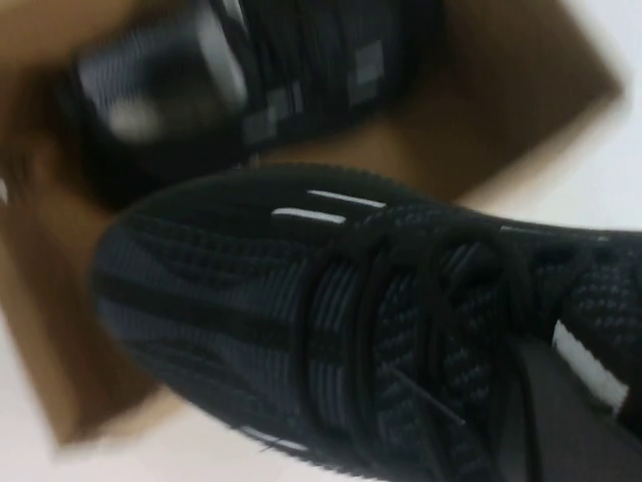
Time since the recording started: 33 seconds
> the depth at the box at (523,91) in millimetres? Answer in a sentence.
Looking through the camera, the box at (523,91) is about 366 mm away.
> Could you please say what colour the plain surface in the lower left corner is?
White
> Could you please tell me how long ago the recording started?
33 seconds
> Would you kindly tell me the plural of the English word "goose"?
Geese
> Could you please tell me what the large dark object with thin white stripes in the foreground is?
A sneaker
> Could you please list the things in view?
There is a black shoe in front of an open cardboard box with another dark item inside, on a white surface.
